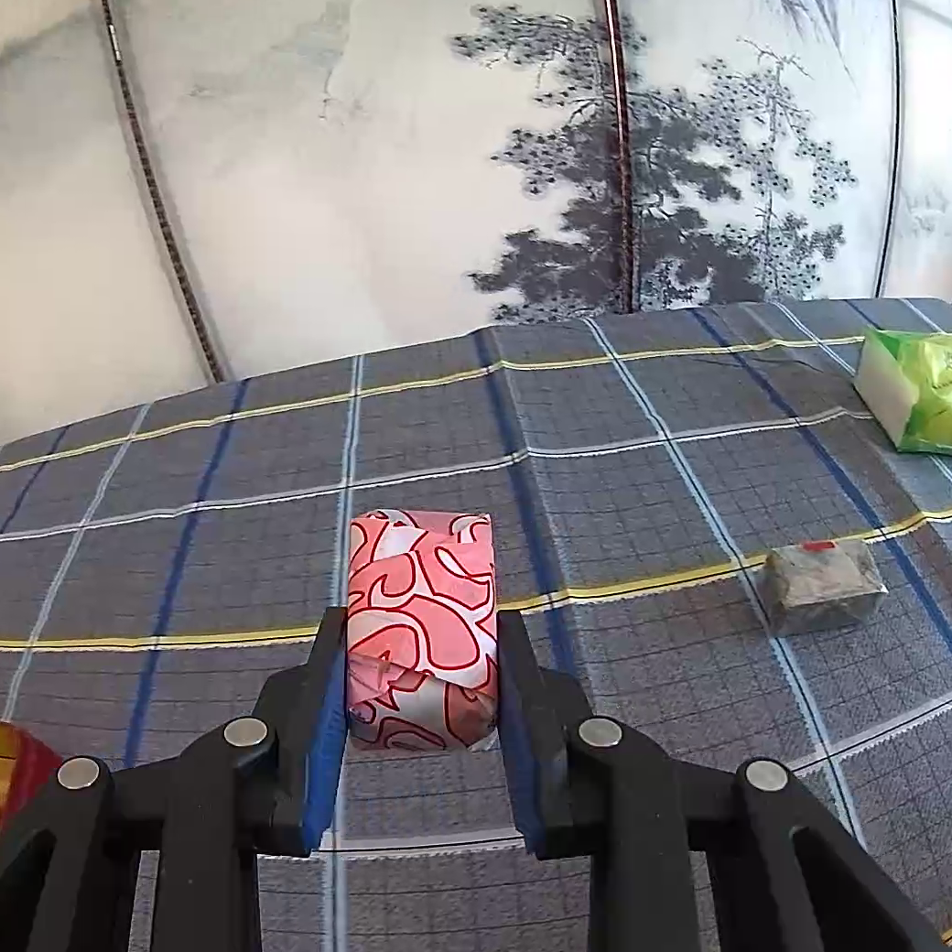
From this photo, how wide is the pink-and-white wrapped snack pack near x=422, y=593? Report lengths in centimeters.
2.9
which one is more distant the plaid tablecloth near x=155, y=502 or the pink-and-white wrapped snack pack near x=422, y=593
plaid tablecloth
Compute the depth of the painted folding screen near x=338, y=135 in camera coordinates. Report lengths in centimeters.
48.0
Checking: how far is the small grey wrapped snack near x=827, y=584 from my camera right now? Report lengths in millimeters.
207
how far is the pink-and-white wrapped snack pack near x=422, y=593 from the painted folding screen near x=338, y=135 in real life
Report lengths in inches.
20.8
